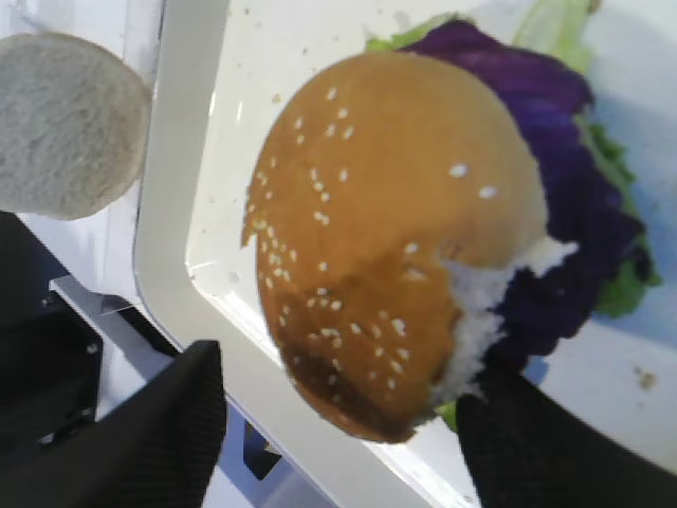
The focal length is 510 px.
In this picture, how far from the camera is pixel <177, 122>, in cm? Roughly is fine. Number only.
23
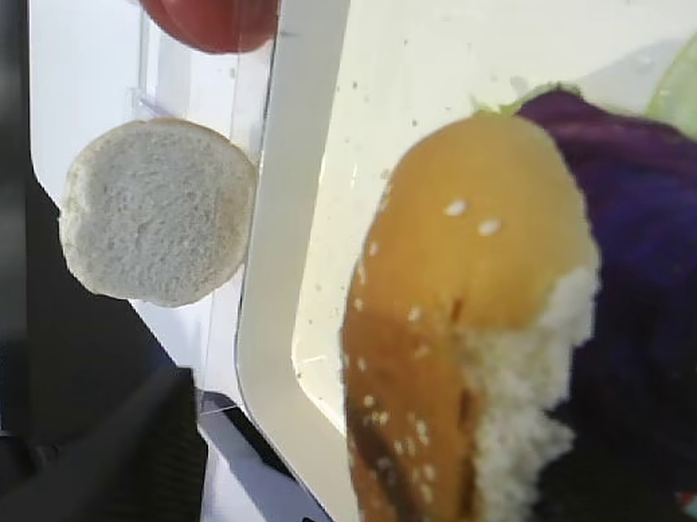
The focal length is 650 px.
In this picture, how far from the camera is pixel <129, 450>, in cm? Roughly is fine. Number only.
9
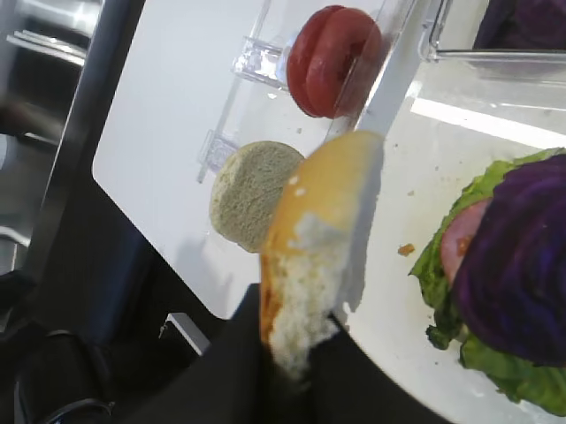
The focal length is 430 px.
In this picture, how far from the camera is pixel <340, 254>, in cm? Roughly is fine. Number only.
8
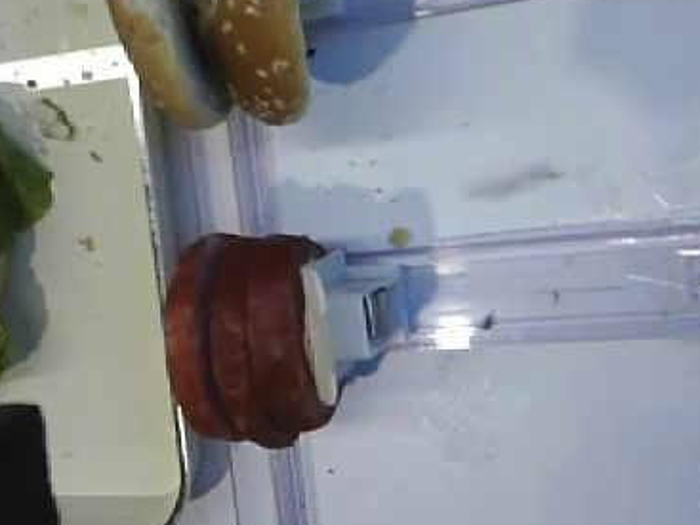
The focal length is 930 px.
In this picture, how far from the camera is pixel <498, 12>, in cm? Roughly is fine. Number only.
29
